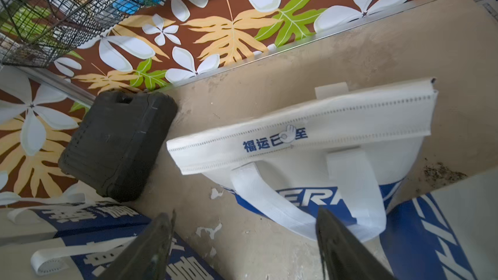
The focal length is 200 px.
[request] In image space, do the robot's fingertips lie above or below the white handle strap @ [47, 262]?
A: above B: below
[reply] A
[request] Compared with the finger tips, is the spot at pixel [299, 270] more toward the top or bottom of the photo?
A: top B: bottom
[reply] B
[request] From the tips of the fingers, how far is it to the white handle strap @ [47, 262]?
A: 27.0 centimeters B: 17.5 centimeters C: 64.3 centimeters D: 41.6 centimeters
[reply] A
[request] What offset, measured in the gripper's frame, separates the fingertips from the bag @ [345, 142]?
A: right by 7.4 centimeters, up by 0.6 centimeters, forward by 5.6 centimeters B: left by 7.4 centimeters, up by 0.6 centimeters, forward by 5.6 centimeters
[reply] A
